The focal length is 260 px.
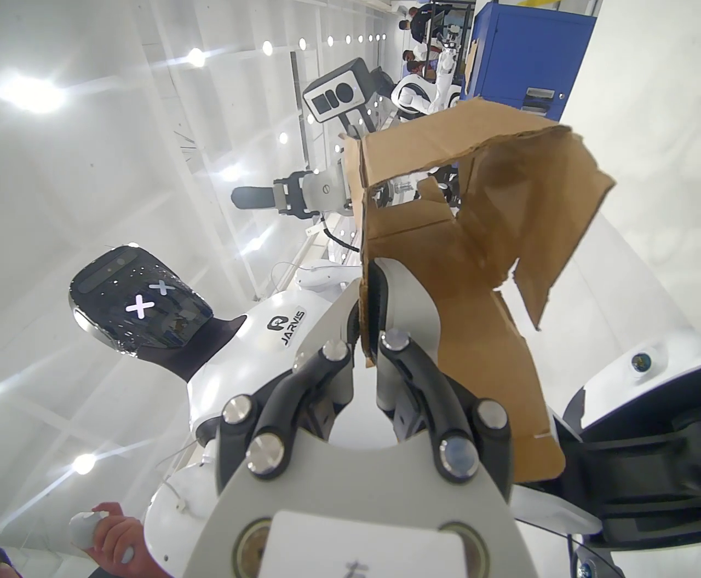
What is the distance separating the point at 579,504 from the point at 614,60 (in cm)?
93.8

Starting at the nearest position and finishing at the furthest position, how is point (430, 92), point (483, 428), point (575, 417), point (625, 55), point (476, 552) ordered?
point (476, 552), point (483, 428), point (625, 55), point (575, 417), point (430, 92)

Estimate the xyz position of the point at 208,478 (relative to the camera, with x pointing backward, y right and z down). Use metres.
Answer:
(-0.295, -0.179, 0.240)

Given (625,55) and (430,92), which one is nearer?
(625,55)

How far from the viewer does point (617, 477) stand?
21.60 inches

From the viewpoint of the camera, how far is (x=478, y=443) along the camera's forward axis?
0.207 feet

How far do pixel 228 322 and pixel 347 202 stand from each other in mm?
383

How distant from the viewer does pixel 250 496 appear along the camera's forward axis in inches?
2.03

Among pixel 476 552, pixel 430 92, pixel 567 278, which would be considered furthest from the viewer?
pixel 430 92

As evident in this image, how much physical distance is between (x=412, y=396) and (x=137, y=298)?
534 millimetres

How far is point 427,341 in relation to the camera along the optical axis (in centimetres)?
9.2

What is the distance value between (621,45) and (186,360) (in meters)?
0.946

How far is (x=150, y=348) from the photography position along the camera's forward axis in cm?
43.9

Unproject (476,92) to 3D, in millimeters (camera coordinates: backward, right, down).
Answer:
(-1070, 495, -775)

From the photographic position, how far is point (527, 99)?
1.033 metres

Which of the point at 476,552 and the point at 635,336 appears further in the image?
the point at 635,336

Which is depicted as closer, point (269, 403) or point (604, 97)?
point (269, 403)

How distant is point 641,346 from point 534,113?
96.8 centimetres

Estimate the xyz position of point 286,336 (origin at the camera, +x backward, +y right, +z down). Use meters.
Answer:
(-0.416, -0.113, 0.093)

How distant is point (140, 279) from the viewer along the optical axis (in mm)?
444

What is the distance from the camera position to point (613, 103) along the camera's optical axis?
0.411 meters

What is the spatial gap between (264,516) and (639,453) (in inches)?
35.04

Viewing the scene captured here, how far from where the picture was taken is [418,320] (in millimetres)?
93
